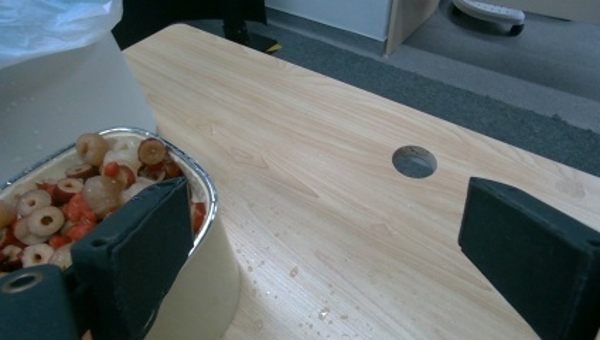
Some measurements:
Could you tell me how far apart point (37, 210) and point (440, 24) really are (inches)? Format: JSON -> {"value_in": 78}
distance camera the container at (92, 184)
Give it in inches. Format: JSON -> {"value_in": 6}
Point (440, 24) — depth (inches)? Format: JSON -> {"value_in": 67}
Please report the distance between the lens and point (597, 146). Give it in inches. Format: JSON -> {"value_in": 43}
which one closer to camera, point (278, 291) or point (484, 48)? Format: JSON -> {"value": "point (278, 291)"}
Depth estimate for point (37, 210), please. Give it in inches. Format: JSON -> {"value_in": 6}
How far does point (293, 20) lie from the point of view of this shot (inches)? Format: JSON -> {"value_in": 70}
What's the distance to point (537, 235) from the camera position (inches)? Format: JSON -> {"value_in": 3}
